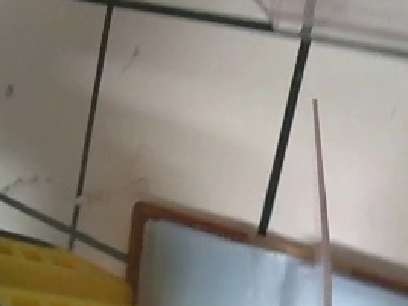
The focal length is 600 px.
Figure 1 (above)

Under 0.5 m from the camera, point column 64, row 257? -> yes
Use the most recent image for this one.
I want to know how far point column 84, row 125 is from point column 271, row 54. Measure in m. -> approximately 0.101 m
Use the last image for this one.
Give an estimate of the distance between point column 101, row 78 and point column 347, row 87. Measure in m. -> approximately 0.118 m
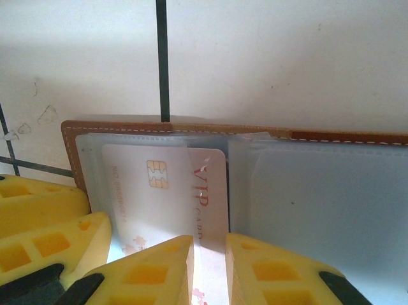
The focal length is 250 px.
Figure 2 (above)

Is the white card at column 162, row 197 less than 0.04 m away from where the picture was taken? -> no
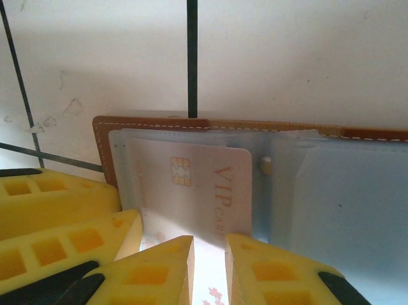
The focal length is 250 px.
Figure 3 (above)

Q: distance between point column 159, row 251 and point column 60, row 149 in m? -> approximately 0.094 m
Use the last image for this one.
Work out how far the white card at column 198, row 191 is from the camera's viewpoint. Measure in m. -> approximately 0.094 m
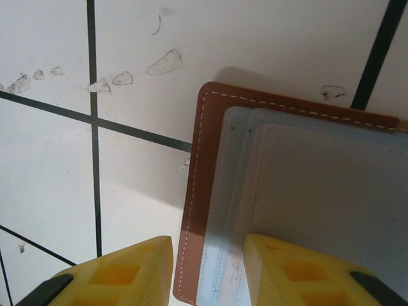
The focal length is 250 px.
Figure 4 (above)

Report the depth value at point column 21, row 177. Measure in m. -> approximately 0.151 m
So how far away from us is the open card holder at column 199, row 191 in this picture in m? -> approximately 0.096 m
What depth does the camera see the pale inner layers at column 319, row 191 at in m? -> approximately 0.076 m
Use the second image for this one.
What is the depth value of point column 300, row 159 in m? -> approximately 0.081 m
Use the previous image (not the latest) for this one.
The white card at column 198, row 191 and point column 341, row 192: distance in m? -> approximately 0.047 m
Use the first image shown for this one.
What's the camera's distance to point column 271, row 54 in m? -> approximately 0.210 m
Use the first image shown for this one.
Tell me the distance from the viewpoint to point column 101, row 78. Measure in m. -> approximately 0.269 m
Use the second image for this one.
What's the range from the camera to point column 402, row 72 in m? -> approximately 0.067 m
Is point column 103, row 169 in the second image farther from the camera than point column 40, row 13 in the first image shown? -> no
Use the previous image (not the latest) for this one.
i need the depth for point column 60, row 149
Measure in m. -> approximately 0.136 m
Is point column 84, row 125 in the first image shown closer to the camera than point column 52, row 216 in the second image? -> no
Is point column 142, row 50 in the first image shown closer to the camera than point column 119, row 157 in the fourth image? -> no
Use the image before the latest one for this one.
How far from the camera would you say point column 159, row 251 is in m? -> approximately 0.076 m
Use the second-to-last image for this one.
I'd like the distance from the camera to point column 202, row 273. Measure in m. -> approximately 0.108 m
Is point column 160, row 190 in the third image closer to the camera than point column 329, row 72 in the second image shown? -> no
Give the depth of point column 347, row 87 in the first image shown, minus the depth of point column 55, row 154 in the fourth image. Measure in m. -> 0.057 m
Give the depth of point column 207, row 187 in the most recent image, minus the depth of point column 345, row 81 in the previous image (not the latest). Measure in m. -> 0.020 m
